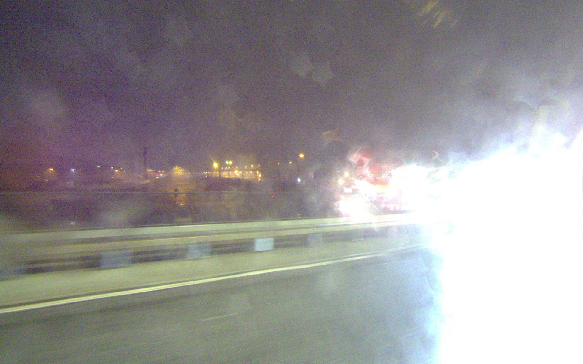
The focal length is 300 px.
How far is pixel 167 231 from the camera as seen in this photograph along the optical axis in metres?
5.05

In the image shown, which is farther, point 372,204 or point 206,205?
point 372,204

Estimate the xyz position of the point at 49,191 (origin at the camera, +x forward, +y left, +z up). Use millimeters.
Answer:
(6541, 5335, -152)

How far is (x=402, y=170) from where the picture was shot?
31.1m

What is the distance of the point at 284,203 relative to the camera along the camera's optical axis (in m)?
9.73

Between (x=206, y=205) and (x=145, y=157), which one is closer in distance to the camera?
(x=206, y=205)

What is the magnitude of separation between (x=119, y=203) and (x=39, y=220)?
154 cm

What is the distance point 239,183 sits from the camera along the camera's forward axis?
45.1 m

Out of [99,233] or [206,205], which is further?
[206,205]

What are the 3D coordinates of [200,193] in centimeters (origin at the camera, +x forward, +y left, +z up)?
(822, 256, -26)

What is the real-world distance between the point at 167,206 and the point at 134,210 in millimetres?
757

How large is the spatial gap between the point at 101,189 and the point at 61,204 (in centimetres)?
83

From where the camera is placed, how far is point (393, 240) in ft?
25.3

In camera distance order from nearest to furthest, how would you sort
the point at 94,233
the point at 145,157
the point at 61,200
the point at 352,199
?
the point at 94,233 → the point at 61,200 → the point at 352,199 → the point at 145,157

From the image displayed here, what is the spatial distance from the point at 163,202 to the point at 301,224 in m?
3.76

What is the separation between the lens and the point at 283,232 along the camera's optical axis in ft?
20.3

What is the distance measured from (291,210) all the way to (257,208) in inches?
49.9

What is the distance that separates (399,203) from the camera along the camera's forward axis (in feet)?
42.7

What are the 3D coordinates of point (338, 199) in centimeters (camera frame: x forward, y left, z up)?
(1102, -165, -54)

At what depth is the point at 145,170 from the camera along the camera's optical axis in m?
55.0

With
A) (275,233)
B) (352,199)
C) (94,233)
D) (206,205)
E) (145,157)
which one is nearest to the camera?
(94,233)

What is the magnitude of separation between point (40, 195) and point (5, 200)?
55 centimetres

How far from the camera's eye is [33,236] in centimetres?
410
